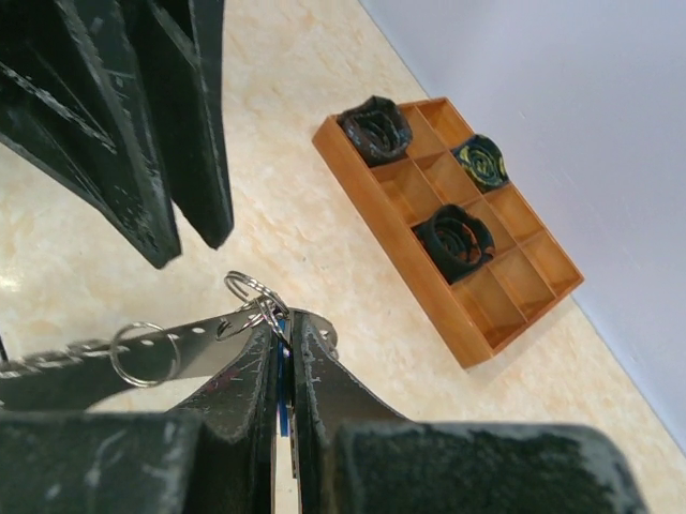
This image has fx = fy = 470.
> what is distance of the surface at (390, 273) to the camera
The depth is 22.5 inches.
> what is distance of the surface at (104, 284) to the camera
The depth is 15.3 inches.
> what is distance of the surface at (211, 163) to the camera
The depth is 5.7 inches.
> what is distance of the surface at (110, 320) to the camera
The depth is 14.9 inches.
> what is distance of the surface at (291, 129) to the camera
The depth is 23.9 inches.
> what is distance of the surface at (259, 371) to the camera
The depth is 3.7 inches.
